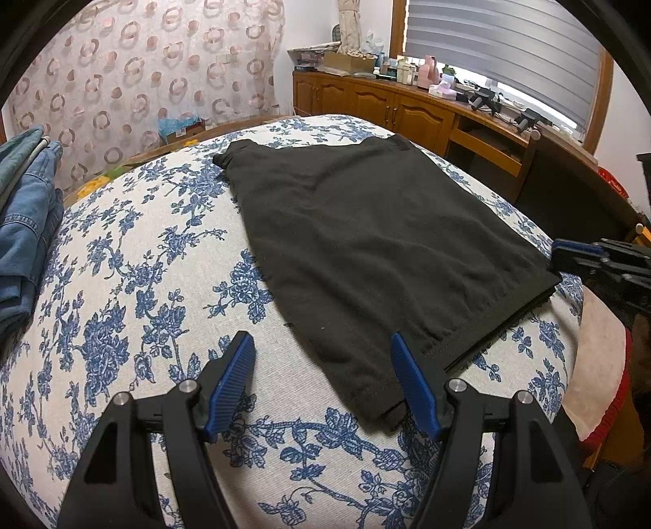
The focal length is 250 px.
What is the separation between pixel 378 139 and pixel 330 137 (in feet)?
0.217

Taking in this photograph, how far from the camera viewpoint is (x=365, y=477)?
8.2 centimetres

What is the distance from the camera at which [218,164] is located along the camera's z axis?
0.226 metres

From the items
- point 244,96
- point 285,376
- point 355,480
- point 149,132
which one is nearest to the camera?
point 355,480

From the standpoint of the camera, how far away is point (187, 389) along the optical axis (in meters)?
0.068

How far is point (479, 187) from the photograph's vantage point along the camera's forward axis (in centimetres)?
25.1

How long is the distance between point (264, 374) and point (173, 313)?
0.231 feet

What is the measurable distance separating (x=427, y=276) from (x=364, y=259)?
0.134 ft

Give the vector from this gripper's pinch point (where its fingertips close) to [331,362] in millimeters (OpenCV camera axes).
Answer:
(4, 10, -15)

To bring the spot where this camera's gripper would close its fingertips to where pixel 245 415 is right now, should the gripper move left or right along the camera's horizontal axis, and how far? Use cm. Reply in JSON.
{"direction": "left", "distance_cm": 3.7}

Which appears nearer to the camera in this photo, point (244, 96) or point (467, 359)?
point (467, 359)

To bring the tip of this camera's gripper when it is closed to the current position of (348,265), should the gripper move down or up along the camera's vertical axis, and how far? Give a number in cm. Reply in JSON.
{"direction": "up", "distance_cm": 3.8}

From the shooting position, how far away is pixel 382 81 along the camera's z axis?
1.210 metres

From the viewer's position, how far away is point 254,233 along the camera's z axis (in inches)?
6.22

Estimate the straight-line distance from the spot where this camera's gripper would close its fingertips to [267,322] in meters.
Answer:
0.031

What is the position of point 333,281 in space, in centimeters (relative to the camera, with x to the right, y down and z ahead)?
(0.5, 0.6, 13.6)

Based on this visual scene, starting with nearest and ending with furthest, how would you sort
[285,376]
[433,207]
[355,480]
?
[355,480] < [285,376] < [433,207]

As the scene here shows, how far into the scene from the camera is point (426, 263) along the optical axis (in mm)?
147

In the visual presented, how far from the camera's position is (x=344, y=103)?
1438 mm

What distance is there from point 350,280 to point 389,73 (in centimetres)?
186.2

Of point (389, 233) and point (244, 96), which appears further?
point (244, 96)

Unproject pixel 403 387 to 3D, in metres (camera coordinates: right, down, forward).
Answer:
(0.032, 0.047, 0.090)

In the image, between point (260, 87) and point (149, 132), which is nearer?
point (149, 132)

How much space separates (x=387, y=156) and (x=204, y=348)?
0.258 metres

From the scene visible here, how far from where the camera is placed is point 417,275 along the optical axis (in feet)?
0.469

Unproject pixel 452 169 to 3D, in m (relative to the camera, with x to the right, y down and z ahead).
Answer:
(0.166, -0.132, 0.274)

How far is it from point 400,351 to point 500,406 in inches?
1.93
